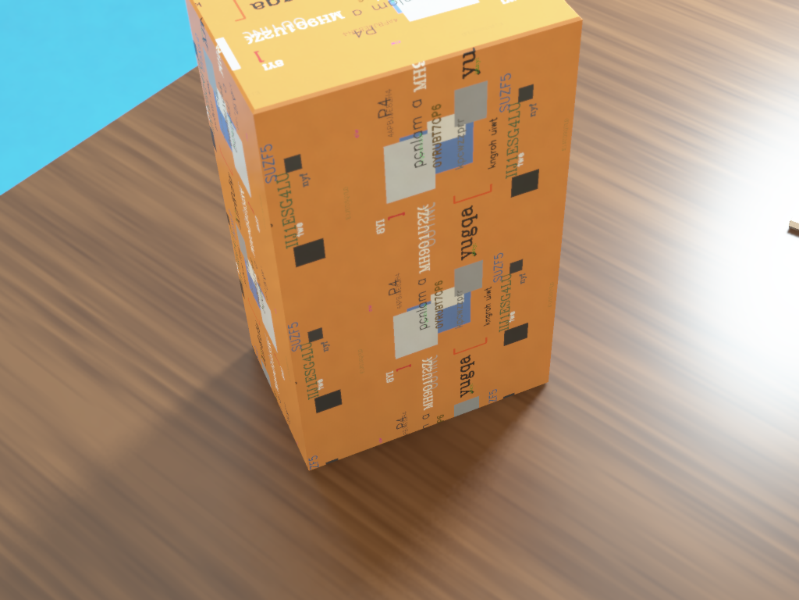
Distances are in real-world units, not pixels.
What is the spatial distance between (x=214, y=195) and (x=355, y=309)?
0.556 feet

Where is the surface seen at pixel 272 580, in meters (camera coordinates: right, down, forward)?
(-0.041, 0.091, 0.384)

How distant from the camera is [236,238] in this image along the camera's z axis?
39.6cm

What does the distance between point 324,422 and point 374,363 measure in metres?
0.029

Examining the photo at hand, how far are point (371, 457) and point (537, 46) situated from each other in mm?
164

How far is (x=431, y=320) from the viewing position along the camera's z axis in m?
0.382

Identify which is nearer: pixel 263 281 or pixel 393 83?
pixel 393 83

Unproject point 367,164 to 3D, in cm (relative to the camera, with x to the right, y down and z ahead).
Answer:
(-0.9, -3.7, 32.4)

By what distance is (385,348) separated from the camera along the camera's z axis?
382mm

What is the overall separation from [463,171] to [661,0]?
1.006 ft

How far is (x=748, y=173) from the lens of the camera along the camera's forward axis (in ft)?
1.671

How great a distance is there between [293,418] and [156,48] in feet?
5.573

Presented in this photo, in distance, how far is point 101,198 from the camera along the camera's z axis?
1.680 ft

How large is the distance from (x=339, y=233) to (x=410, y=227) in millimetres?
23

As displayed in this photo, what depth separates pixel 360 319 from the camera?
367 millimetres

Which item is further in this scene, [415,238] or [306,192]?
[415,238]

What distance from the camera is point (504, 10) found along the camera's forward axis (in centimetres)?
32.2

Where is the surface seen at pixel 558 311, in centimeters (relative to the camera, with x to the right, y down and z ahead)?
(6.2, 0.4, 45.9)

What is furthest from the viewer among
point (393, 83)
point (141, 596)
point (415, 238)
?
point (141, 596)

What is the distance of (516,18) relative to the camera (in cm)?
31.9

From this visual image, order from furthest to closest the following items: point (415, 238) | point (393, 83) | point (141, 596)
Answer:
point (141, 596), point (415, 238), point (393, 83)

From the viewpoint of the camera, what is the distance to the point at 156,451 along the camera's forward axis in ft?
1.378

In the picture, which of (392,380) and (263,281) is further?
(392,380)
